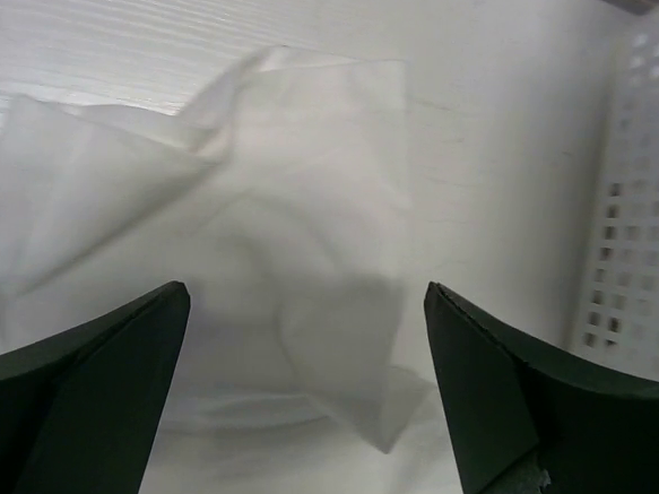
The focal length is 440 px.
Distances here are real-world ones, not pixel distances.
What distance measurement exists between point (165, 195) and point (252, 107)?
47 mm

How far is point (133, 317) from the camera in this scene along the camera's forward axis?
0.109 m

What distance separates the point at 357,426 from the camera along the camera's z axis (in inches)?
7.79

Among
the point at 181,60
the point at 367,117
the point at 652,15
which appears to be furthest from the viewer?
the point at 652,15

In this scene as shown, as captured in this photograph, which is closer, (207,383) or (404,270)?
(207,383)

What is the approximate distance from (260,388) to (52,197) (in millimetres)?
105

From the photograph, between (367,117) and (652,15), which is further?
(652,15)

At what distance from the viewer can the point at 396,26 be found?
0.187m

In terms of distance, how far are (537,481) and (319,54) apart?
160 millimetres

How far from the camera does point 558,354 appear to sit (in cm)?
9.0

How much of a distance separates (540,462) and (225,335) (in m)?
0.126

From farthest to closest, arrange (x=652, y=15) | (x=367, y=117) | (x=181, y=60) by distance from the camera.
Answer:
(x=652, y=15) > (x=367, y=117) > (x=181, y=60)

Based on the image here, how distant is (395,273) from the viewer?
0.197 metres

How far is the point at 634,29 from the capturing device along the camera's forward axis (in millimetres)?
219

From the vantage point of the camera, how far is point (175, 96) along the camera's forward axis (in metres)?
0.160

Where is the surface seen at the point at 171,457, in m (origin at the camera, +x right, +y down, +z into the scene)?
(-0.062, 0.082, 0.171)

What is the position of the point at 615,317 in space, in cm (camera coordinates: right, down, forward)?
(13.1, 3.2, 20.2)

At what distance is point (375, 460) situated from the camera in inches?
7.98

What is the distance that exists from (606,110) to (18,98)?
264mm

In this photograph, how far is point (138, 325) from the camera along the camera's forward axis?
4.33 inches

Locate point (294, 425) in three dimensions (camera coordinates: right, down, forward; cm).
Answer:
(-1.5, 7.6, 18.7)

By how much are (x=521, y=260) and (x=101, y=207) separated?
19.0cm

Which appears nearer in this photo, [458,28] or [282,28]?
[282,28]
